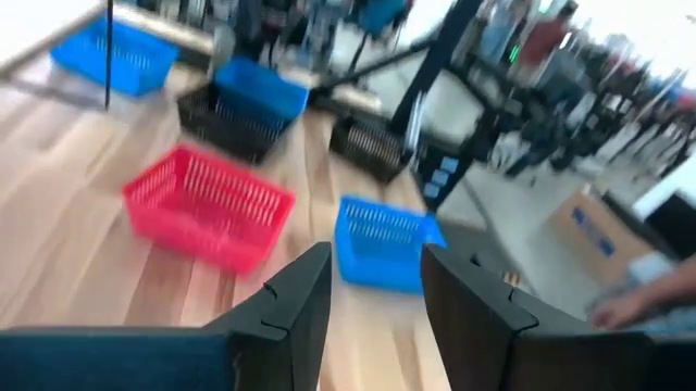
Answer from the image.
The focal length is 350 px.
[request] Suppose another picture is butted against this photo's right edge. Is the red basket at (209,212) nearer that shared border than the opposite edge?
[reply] no
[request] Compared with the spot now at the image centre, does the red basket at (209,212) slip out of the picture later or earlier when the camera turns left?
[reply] later
